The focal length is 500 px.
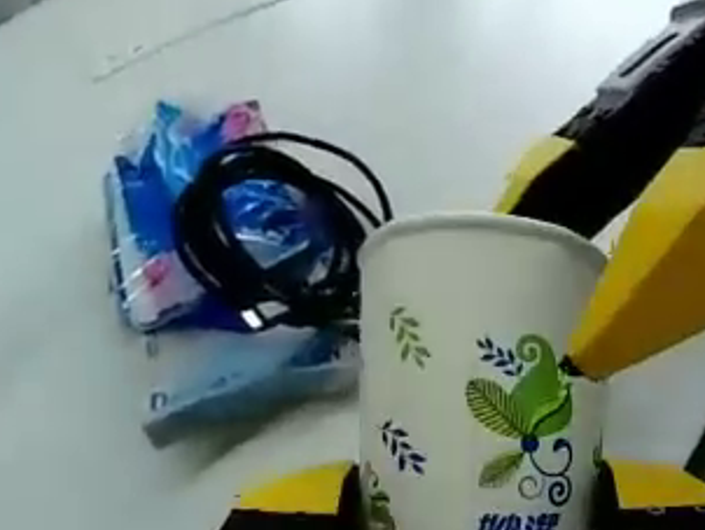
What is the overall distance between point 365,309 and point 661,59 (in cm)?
10.9

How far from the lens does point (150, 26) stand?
1.705ft

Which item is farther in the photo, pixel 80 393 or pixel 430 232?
pixel 80 393

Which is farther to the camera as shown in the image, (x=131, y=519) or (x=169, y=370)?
(x=169, y=370)

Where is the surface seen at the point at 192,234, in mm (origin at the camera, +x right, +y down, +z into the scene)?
(-69, -12, 203)

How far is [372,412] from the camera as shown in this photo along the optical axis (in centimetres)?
10.1

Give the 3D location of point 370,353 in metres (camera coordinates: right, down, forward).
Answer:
(0.003, 0.019, 0.105)

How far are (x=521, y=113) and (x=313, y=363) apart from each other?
0.794ft

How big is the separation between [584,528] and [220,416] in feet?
0.493

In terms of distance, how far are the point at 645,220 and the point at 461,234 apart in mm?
36

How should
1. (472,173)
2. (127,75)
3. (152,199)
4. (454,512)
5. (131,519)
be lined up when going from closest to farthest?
(454,512) → (131,519) → (152,199) → (472,173) → (127,75)

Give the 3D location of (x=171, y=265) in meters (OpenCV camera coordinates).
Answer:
(-0.092, 0.000, 0.238)

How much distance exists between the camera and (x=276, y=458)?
196 mm

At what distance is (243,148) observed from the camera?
234mm

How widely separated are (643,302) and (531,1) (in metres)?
0.539

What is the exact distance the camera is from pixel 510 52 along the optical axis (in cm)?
39.8

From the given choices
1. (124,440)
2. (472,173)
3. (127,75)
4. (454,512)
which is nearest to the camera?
(454,512)

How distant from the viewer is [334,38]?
434 mm

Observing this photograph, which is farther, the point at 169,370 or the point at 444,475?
the point at 169,370

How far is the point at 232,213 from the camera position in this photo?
10.07 inches

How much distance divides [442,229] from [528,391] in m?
0.036

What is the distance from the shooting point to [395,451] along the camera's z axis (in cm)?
9.2

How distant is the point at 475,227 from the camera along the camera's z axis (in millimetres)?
96
